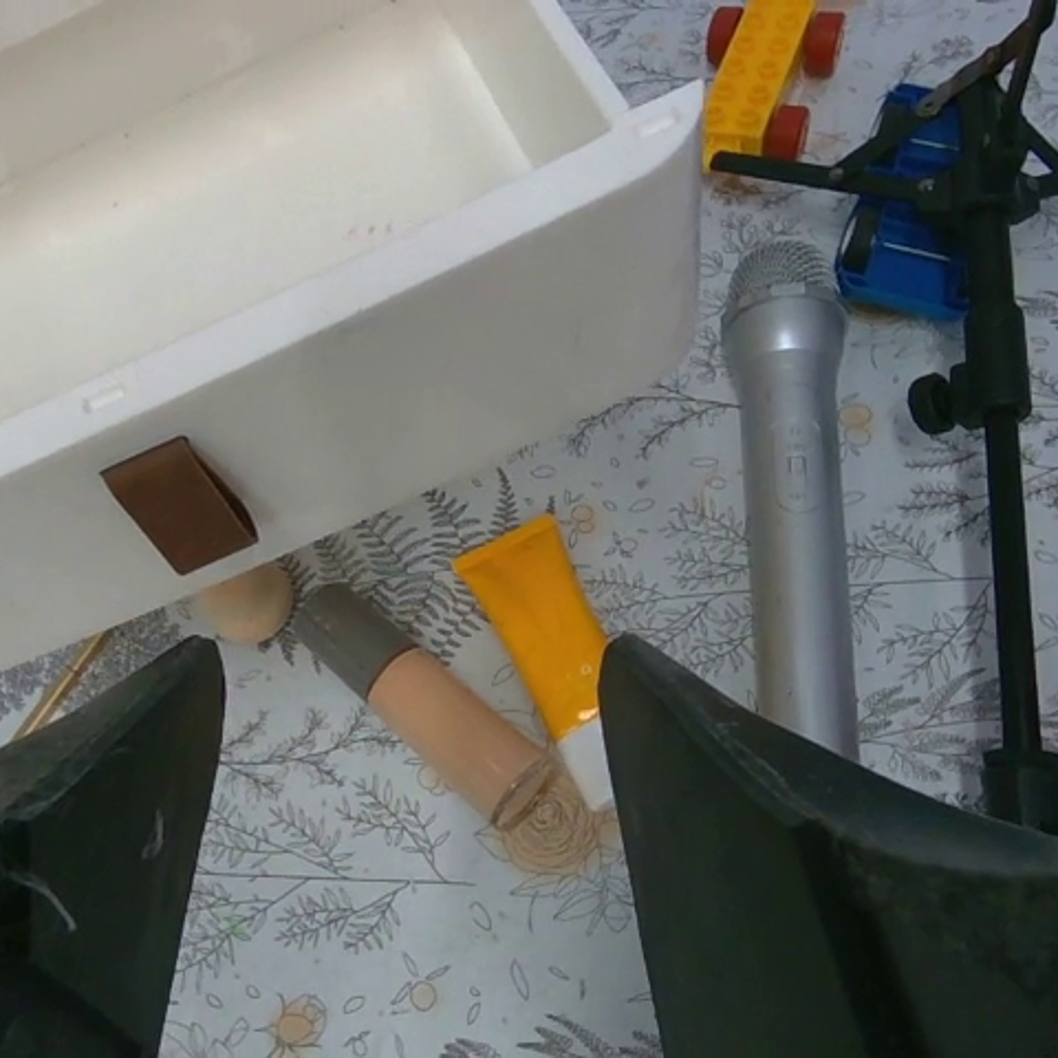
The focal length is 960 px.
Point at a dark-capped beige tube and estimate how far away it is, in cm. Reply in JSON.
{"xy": [492, 765], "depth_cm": 33.5}
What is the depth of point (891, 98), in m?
0.396
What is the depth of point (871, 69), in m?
0.466
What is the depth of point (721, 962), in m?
0.090
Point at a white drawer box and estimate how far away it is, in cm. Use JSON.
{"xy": [298, 232], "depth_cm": 28.9}
